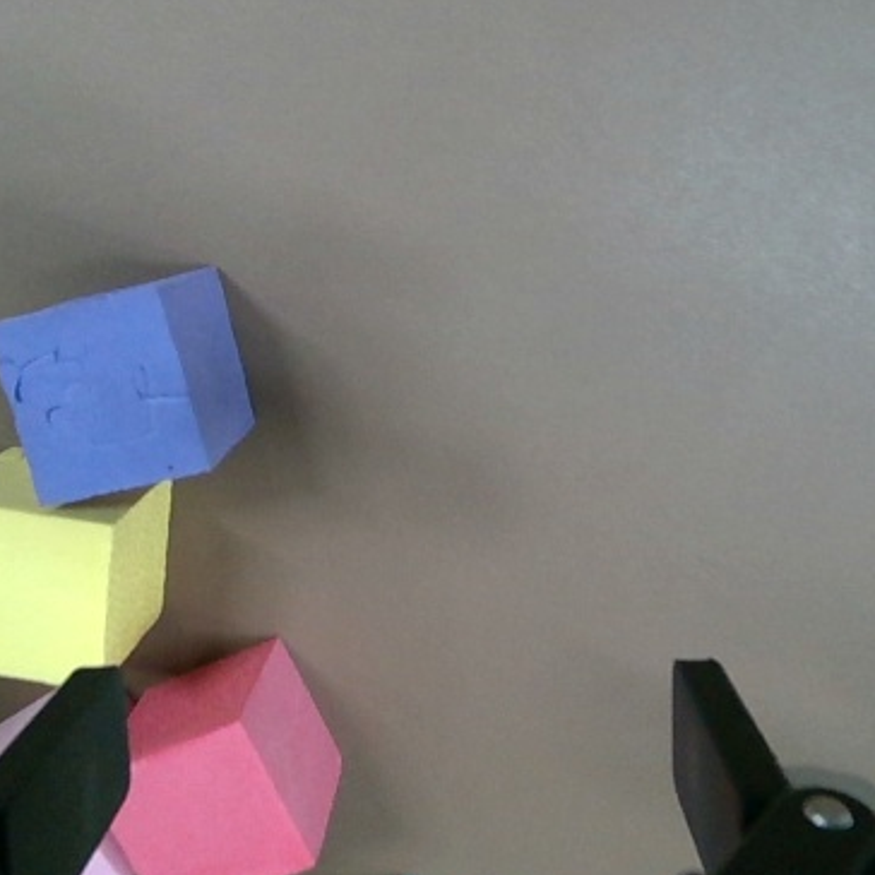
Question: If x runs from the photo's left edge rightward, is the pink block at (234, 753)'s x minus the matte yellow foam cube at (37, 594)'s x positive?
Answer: yes

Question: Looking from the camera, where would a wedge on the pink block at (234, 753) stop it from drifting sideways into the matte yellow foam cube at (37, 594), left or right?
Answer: left

